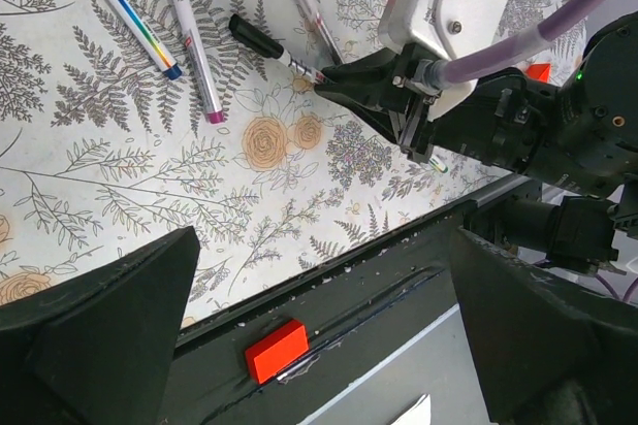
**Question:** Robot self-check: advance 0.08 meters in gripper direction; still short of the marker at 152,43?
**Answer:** yes

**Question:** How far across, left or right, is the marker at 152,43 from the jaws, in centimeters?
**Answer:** Estimate: 9.8 centimeters to the left.

